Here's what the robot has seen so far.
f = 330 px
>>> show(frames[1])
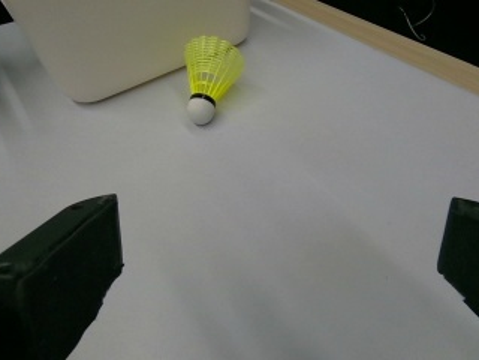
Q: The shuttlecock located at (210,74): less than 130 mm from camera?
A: No.
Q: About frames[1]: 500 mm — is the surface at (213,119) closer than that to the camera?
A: Yes.
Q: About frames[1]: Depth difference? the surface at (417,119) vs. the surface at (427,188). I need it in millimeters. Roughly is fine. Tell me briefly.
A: By about 57 mm.
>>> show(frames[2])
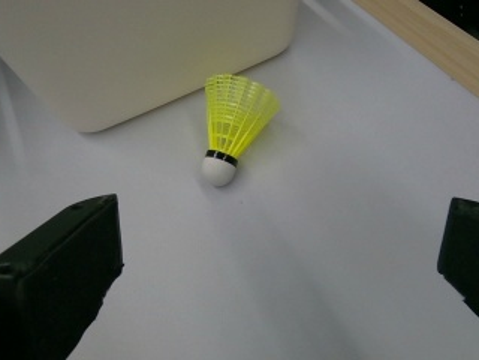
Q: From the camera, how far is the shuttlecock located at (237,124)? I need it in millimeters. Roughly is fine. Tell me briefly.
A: It's 253 mm away.
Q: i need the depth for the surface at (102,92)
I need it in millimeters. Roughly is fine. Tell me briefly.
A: Roughly 263 mm from the viewpoint.
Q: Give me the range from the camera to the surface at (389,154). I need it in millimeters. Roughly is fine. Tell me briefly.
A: That's 274 mm.
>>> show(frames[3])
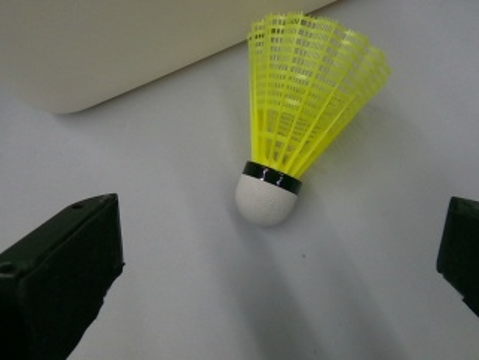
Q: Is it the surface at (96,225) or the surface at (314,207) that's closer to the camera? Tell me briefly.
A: The surface at (96,225) is closer.
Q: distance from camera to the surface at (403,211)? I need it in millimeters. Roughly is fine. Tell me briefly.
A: The surface at (403,211) sits about 147 mm away.
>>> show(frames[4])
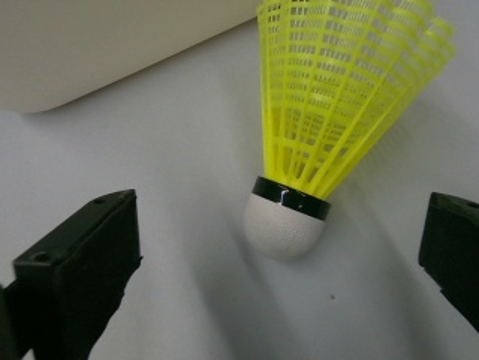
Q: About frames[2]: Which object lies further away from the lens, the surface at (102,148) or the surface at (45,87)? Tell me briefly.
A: The surface at (102,148), I'd say.
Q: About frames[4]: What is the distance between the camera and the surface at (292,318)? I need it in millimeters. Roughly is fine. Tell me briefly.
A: Depth: 111 mm.
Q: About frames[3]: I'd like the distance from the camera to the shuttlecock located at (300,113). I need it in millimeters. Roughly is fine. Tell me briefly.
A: The shuttlecock located at (300,113) sits about 129 mm away.
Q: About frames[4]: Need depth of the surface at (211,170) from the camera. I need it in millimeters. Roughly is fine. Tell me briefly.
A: 137 mm, roughly.
